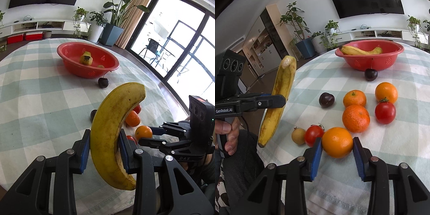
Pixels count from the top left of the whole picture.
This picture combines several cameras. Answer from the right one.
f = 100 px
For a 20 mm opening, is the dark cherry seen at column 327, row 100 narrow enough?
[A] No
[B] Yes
A
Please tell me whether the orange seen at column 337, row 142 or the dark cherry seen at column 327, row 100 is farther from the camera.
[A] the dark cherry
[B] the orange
A
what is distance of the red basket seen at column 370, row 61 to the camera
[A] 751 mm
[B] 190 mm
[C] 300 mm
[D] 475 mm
B
